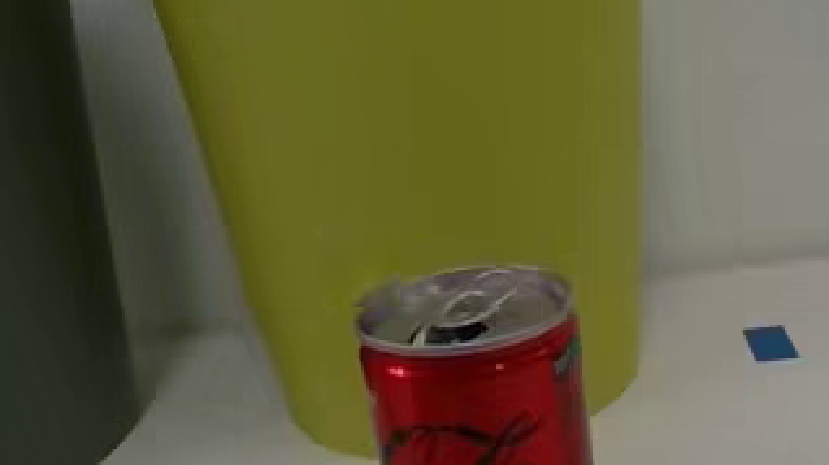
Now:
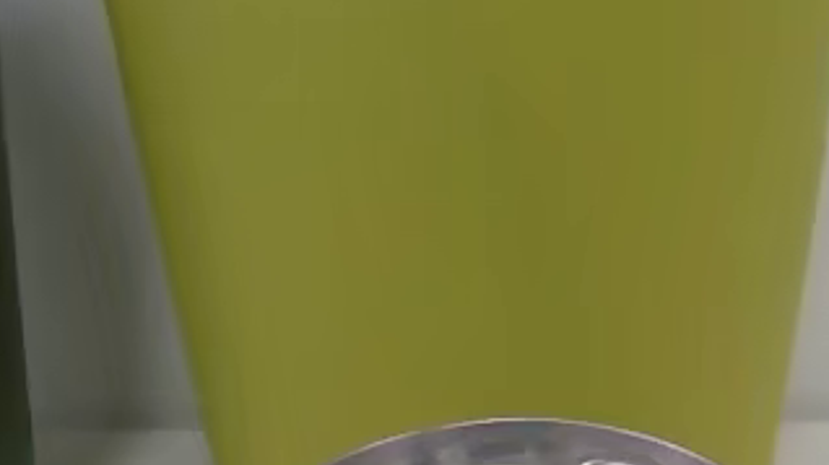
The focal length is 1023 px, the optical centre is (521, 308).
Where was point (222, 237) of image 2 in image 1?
[251, 156]
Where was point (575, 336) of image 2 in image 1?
[476, 191]
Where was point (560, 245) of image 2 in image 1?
[458, 134]
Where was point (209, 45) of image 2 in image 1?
[232, 36]
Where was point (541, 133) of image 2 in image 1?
[437, 67]
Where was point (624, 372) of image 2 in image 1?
[512, 213]
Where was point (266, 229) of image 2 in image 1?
[279, 146]
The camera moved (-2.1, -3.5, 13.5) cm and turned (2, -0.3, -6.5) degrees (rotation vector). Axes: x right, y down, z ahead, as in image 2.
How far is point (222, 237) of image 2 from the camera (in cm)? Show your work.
In image 1: (251, 156)
Lens distortion: small
With the camera's turn undone = (251, 156) rotated by (-2, 0.3, 6.5) degrees = (275, 163)
Disparity in y = 163 - 237 = -74 px
Pixels from centre = 163 - 308 = -145 px
Depth = (focal length * move down - pixels from centre * move ahead) / disparity = (1023 * (-3.5) - (-145) * 13.5) / (-74) = (-3580.5 - (-1957.5)) / (-74) = -1623 / (-74) = 21.9 cm
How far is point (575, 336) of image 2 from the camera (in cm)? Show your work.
In image 1: (476, 191)
Lens distortion: small
With the camera's turn undone = (476, 191) rotated by (-2, 0.3, 6.5) degrees = (493, 223)
Disparity in y = 223 - 336 = -113 px
Pixels from centre = 223 - 308 = -85 px
Depth = (focal length * move down - pixels from centre * move ahead) / disparity = (1023 * (-3.5) - (-85) * 13.5) / (-113) = (-3580.5 - (-1147.5)) / (-113) = -2433 / (-113) = 21.5 cm
